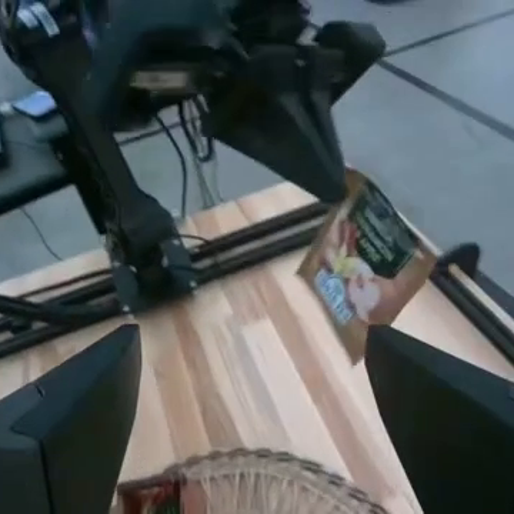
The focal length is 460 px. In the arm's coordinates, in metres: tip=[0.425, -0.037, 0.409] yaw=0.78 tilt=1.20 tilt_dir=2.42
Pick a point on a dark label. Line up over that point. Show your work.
Dark label: at (383, 234)
Where the gripper would land: below the image
Error right in the image ≈ 0.060 m
Error up in the image ≈ 0.097 m
Image right, in the arm's axes = (cos(yaw), sin(yaw)) = (cos(0.78), sin(0.78)) = (0.711, 0.703)
Image up, in the arm's axes = (-sin(yaw), cos(yaw)) = (-0.703, 0.711)
Move = error right × image right + error up × image up = 0.060 × (0.711, 0.703) + 0.097 × (-0.703, 0.711) = (-0.026, 0.111) m
Goal = tip + move = (0.425, -0.037) + (-0.026, 0.111) = (0.399, 0.074) m
Length of the move = √((-0.026)² + 0.111²) = 0.114 m
Lined up before the move (within 0.02 m)? 0.114 ≥ 0.02, so no
